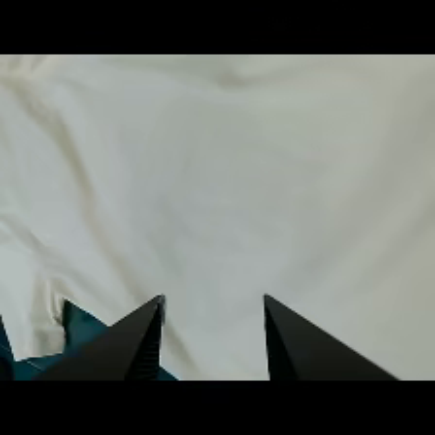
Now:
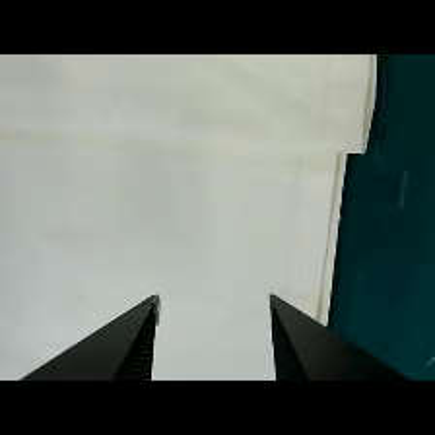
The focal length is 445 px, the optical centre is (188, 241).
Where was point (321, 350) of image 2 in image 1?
on the gripper
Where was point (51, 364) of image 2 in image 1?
on the gripper
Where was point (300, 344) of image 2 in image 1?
on the gripper
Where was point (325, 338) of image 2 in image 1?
on the gripper
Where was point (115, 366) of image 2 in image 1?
on the gripper
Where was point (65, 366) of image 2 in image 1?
on the gripper
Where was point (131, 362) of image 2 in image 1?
on the gripper
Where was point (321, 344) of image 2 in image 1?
on the gripper
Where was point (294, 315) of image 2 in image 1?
on the gripper
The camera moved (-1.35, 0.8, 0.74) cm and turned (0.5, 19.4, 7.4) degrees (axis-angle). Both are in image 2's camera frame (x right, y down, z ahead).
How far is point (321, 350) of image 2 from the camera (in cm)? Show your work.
Match in image 1: it moves with the camera, so can't triangulate
Depth by eye ≈ 11.8 cm
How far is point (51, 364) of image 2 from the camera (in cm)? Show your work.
Match in image 1: it moves with the camera, so can't triangulate
Depth by eye ≈ 11.3 cm
